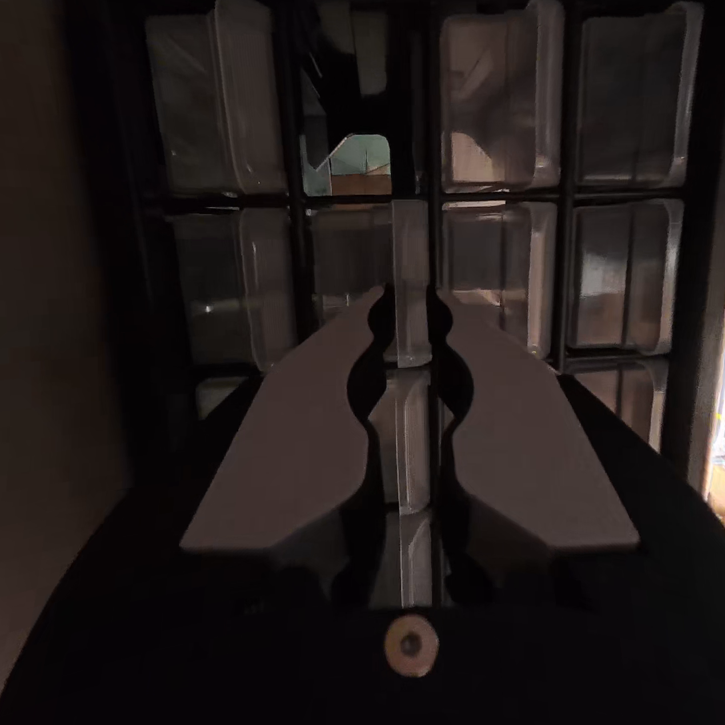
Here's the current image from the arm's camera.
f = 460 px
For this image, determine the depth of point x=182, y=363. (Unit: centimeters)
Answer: Roughly 17.2 cm from the viewpoint.
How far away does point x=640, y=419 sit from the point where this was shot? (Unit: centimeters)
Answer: Approximately 16.5 cm.
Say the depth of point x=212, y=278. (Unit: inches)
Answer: Looks like 6.5 in.
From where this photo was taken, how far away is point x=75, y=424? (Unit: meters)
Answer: I'd say 0.148 m.
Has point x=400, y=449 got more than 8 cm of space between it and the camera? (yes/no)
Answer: yes
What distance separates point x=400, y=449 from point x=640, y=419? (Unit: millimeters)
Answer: Roughly 92 mm.
